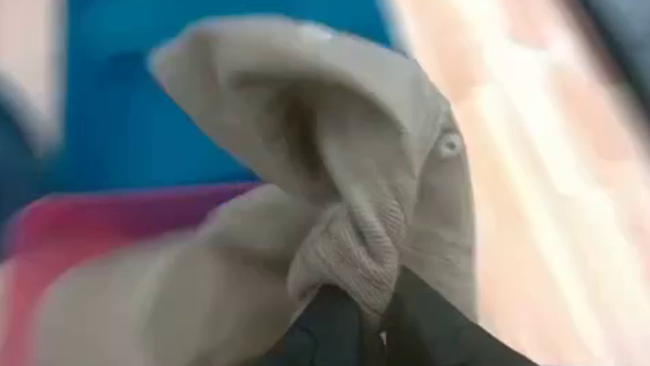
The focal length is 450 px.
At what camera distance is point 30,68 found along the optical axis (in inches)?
15.66

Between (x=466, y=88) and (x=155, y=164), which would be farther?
(x=466, y=88)

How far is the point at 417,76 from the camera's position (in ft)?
0.36

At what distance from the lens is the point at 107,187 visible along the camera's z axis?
349 mm

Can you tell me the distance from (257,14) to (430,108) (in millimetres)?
339

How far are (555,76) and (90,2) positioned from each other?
43.1 centimetres

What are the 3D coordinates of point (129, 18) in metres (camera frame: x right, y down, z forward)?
(-0.172, -0.144, 0.399)

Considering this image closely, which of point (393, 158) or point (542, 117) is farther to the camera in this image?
point (542, 117)

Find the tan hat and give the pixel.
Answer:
(301, 208)

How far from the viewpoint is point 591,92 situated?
1.459 feet

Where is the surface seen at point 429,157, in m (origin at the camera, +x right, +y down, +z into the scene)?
(0.025, -0.006, 0.108)

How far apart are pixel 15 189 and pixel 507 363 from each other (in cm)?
34.7

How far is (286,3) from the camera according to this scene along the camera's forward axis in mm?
406

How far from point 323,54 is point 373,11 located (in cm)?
32.1

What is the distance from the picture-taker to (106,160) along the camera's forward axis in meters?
0.36

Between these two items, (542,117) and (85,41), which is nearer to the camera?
(85,41)

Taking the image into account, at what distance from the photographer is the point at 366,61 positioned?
10.6 centimetres

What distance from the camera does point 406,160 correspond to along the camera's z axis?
9.9 cm
